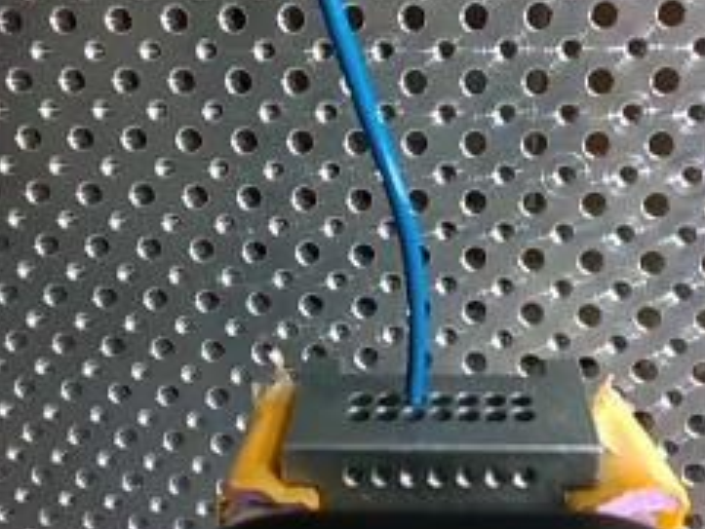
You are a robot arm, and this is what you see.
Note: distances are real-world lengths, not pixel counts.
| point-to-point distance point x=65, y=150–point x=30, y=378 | 0.10 m |
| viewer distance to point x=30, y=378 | 0.36 m |
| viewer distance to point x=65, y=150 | 0.33 m |
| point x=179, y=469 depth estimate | 0.36 m |
